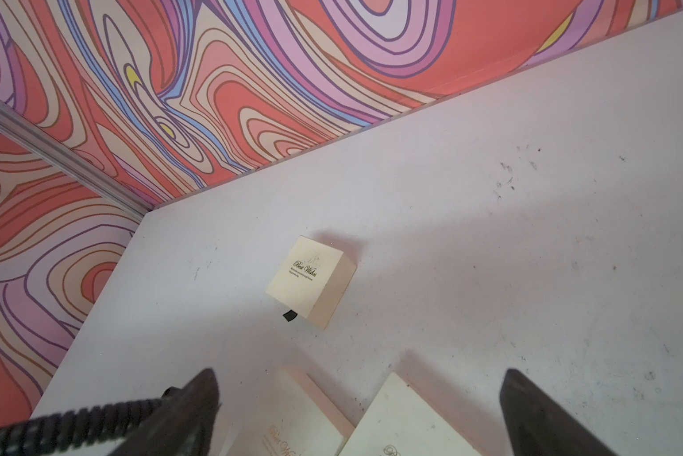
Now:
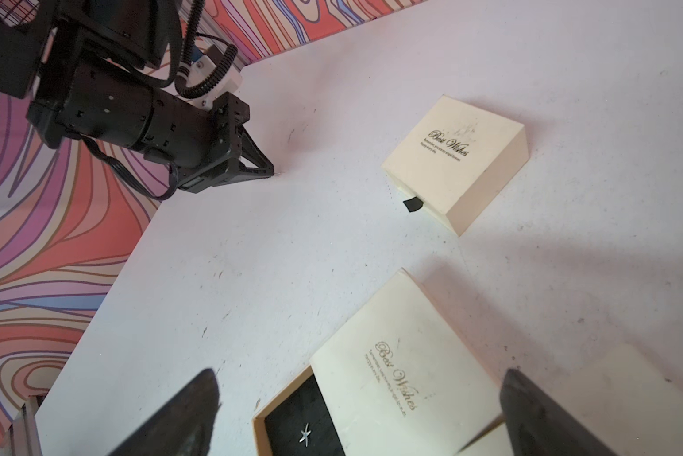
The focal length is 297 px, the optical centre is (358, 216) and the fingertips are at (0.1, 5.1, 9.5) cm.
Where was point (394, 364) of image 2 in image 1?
[280, 439]
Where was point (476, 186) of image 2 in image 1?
[323, 295]
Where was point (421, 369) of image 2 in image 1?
[297, 434]
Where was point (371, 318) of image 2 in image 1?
[264, 411]
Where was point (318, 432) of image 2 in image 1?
out of view
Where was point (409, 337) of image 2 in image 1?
[288, 415]
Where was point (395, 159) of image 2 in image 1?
[274, 286]
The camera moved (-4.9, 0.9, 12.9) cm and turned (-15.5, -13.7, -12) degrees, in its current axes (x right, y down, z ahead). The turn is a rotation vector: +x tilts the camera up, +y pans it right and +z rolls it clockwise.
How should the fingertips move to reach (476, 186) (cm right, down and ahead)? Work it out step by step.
In image 1: (323, 295)
Lens distortion: small
With the camera's turn undone = (323, 295) rotated by (15.5, 13.7, 12) degrees = (387, 212)
Shift in x = 387 - 476 = -89 px
Pixels from centre = 387 - 358 = 29 px
Depth = (focal length × move right - pixels from centre × move ahead) / shift = (297 × (-4.9) - 29 × 12.9) / (-89) = (-1455.3 - 374.1) / (-89) = -1829.4 / (-89) = 20.6 cm
Right of the camera ≈ 8.2 cm
Down from the camera ≈ -1.9 cm
Offset = (right, down, depth) - fingertips = (8.2, -1.9, 20.6) - (0.1, 5.1, 9.5) = (8.1, -7.0, 11.1) cm
Would the fingertips close on that exact spot? no
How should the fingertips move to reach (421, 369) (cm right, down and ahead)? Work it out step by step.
In image 1: (297, 434)
Lens distortion: small
With the camera's turn undone = (297, 434) rotated by (15.5, 13.7, 12) degrees = (343, 317)
Shift in x = 343 - 421 = -78 px
Pixels from centre = 343 - 358 = -15 px
Depth = (focal length × move right - pixels from centre × move ahead) / shift = (297 × (-4.9) - (-15) × 12.9) / (-78) = (-1455.3 - (-193.5)) / (-78) = -1261.8 / (-78) = 16.2 cm
Right of the camera ≈ 3.5 cm
Down from the camera ≈ 7.8 cm
Offset = (right, down, depth) - fingertips = (3.5, 7.8, 16.2) - (0.1, 5.1, 9.5) = (3.4, 2.7, 6.7) cm
Would the fingertips close on that exact spot? no
